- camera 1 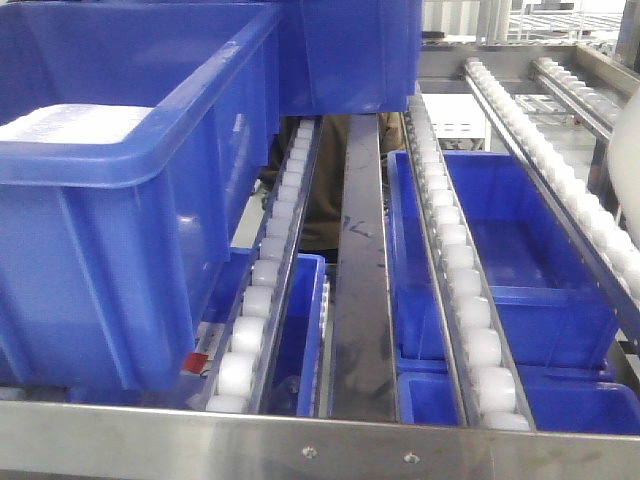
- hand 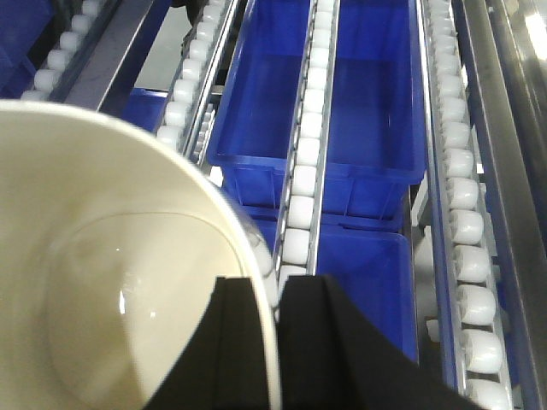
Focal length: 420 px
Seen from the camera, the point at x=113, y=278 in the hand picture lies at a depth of 18.3 centimetres.
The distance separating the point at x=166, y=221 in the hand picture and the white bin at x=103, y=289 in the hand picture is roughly 4.0 centimetres.
